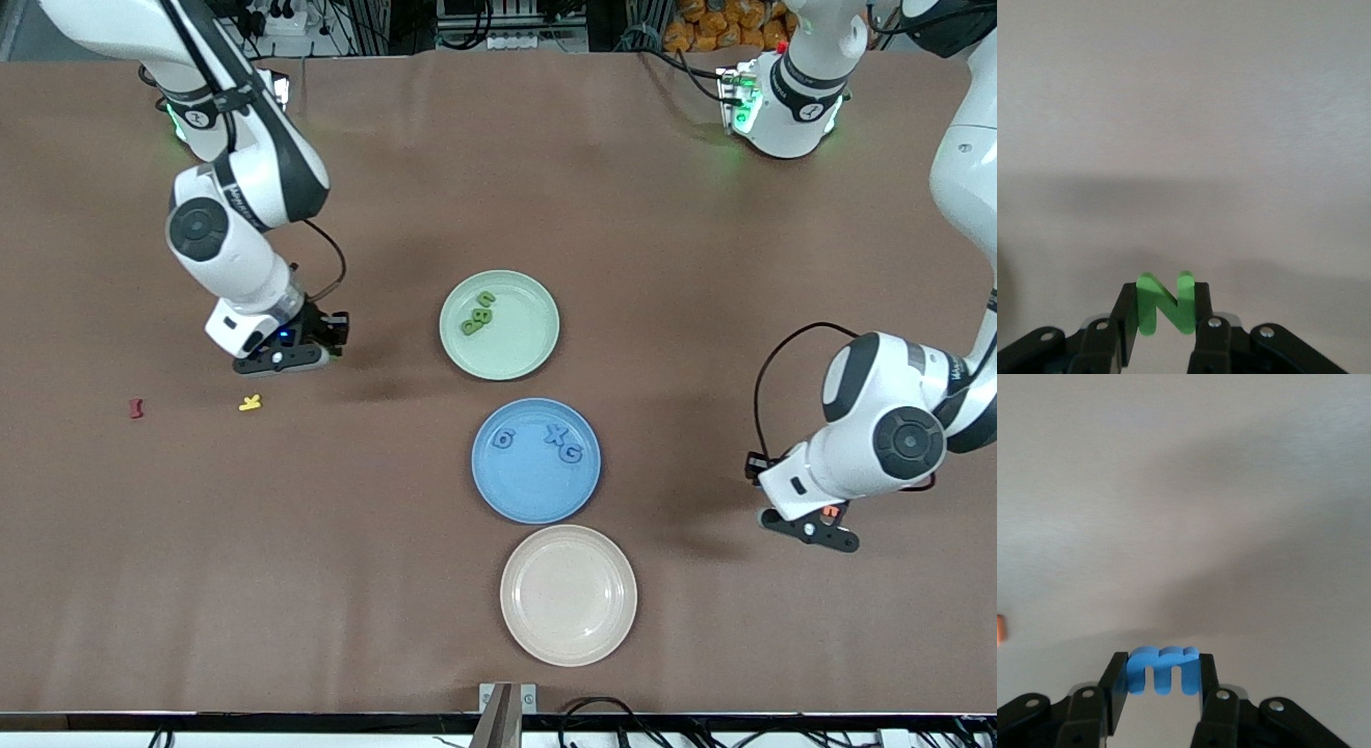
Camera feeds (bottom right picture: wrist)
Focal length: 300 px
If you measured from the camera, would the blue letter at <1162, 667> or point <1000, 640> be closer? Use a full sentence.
Comparing how far the blue letter at <1162, 667> and point <1000, 640> are from the camera, the nearer is the blue letter at <1162, 667>.
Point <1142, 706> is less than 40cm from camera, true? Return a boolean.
true
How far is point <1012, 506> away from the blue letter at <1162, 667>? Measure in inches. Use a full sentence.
The distance from point <1012, 506> to the blue letter at <1162, 667> is 5.3in.
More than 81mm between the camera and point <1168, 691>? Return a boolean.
true
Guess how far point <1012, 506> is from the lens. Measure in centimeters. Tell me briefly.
From the lens, point <1012, 506> is about 18.6cm away.
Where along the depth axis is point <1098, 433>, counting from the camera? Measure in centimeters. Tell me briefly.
The range from the camera to point <1098, 433> is 17.9cm.
